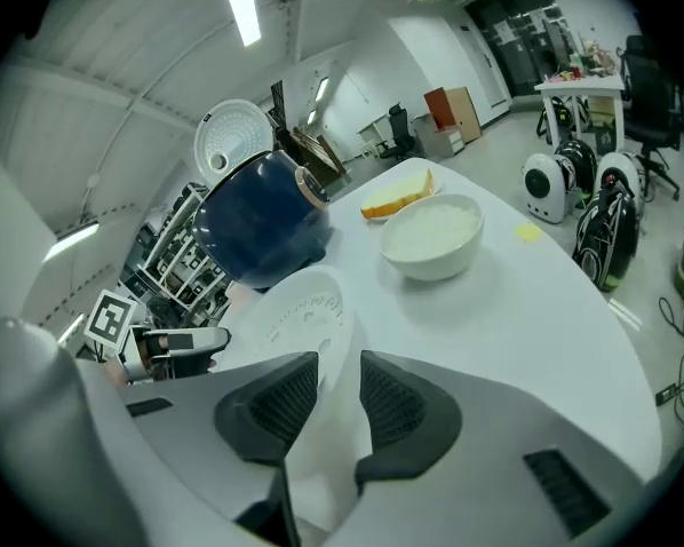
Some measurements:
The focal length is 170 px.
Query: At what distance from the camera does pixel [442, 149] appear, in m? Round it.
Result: 2.03 meters
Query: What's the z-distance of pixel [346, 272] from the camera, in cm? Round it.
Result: 25 centimeters
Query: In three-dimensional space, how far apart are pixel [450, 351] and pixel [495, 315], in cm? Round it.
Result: 4 centimeters
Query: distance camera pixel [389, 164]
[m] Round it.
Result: 2.83 meters
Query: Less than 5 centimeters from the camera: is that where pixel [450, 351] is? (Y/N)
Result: N
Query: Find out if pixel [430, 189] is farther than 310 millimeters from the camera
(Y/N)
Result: N
